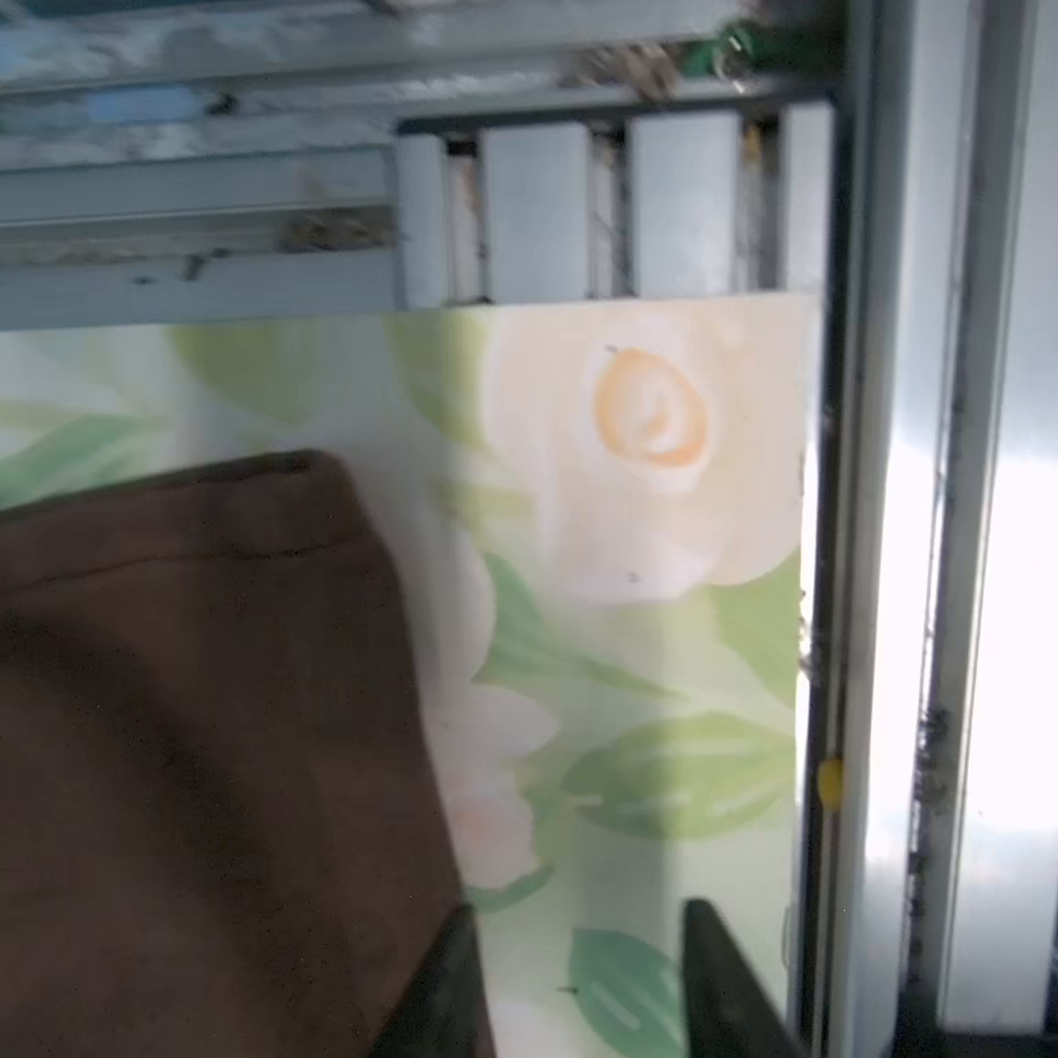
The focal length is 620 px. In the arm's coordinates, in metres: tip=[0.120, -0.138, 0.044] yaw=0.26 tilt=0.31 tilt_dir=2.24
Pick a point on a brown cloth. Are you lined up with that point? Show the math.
Brown cloth: pixel (64, 858)
Where the gripper would land: (588, 805)
Gap right in the image ≈ -0.098 m
Gap up in the image ≈ -0.002 m
Image right, in the arm's axes = (cos(yaw), sin(yaw)) = (cos(0.26), sin(0.26)) = (0.966, 0.257)
Image up, in the arm's axes = (-sin(yaw), cos(yaw)) = (-0.257, 0.966)
Move = gap right × image right + gap up × image up = -0.098 × (0.966, 0.257) + (-0.002) × (-0.257, 0.966) = (-0.094, -0.027) m
Goal = tip + move = (0.120, -0.138) + (-0.094, -0.027) = (0.026, -0.165) m
Distance to move = √((-0.094)² + (-0.027)²) = 0.098 m
Lined up (within 0.02 m)? 0.098 ≥ 0.02, so no
